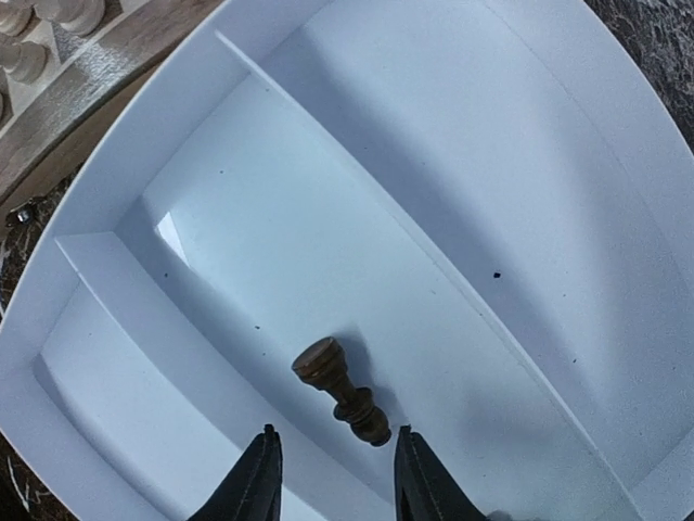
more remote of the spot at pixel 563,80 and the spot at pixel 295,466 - The spot at pixel 295,466
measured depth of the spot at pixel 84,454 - 14 cm
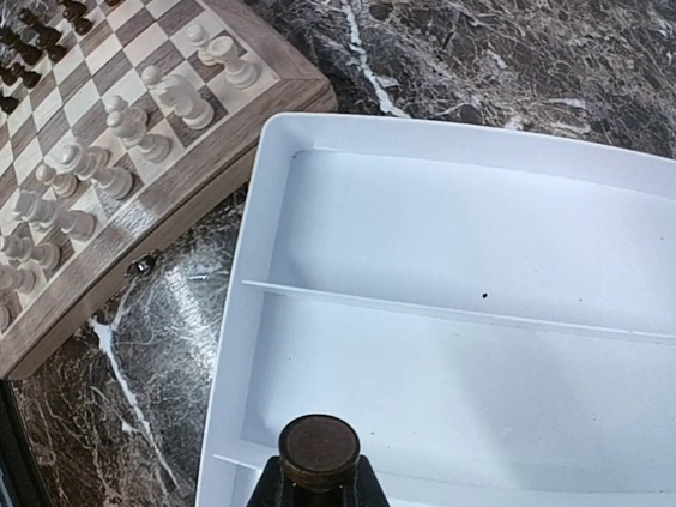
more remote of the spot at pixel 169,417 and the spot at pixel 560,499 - The spot at pixel 169,417
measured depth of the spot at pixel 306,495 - 7 cm
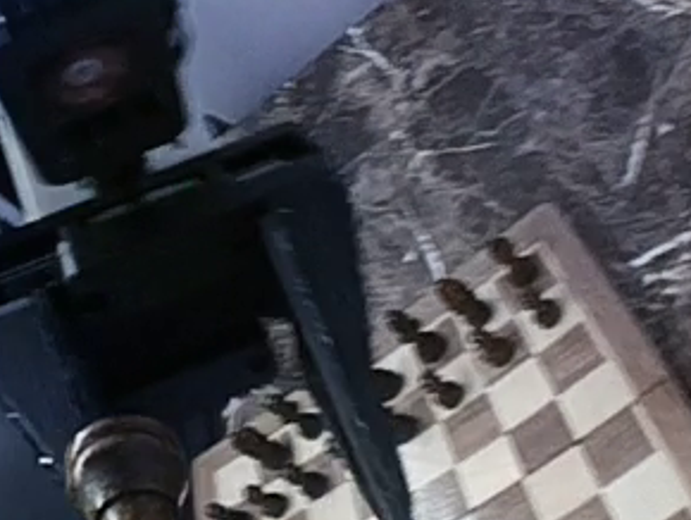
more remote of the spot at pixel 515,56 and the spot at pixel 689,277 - The spot at pixel 515,56
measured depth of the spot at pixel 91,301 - 20 cm
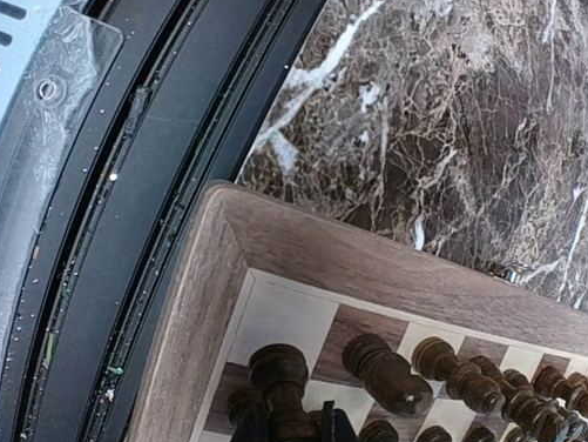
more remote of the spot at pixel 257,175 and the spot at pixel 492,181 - The spot at pixel 492,181
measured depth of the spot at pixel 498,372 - 14 cm
